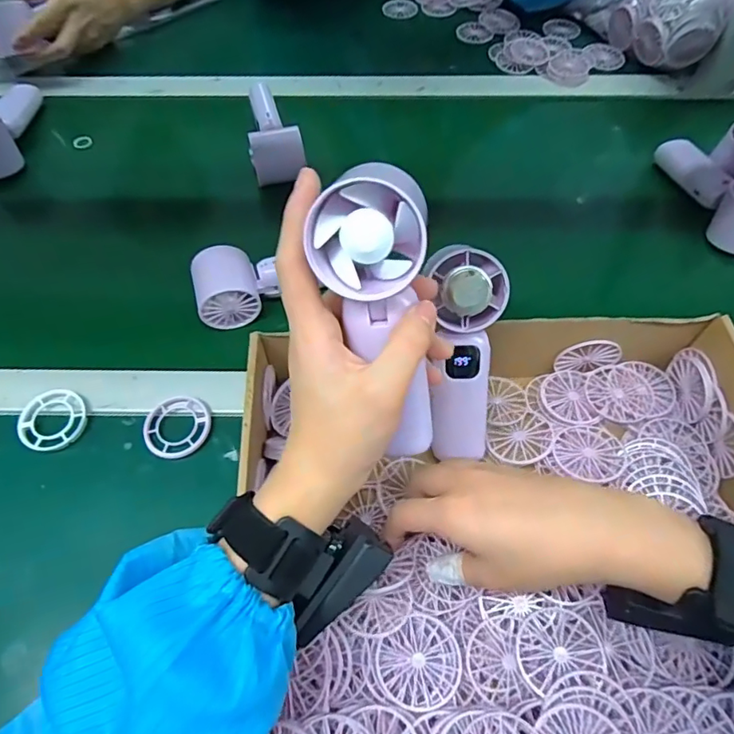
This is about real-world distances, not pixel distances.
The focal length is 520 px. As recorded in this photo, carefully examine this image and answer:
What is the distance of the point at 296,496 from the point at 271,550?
0.027 metres

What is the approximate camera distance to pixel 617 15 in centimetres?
68.0

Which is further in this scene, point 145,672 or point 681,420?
point 681,420

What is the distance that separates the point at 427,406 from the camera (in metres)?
0.294

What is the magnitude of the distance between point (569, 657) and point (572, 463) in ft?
0.426

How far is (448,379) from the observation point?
37.3 centimetres

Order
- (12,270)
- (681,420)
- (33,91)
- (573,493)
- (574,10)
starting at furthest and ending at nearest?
(12,270) → (574,10) → (33,91) → (681,420) → (573,493)

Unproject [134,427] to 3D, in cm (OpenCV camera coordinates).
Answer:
(-19.3, 5.0, 43.3)

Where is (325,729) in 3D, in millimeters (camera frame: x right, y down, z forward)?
(-22, 198, 286)

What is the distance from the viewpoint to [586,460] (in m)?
0.383

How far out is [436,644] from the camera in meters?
0.325

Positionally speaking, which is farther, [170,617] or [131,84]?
[131,84]

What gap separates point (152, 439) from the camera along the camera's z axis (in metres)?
0.423

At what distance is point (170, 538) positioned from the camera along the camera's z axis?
0.288 m

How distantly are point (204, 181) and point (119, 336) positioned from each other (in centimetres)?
42.4

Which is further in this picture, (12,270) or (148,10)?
(12,270)

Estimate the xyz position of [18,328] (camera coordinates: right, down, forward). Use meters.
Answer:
(-0.667, -0.074, 1.000)

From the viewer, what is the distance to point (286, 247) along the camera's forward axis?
240mm

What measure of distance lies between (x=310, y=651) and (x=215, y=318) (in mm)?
286

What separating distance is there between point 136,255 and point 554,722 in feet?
3.981

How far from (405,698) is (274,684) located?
114 mm

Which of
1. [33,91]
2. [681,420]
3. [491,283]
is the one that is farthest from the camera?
[33,91]

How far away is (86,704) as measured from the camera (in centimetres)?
22.6
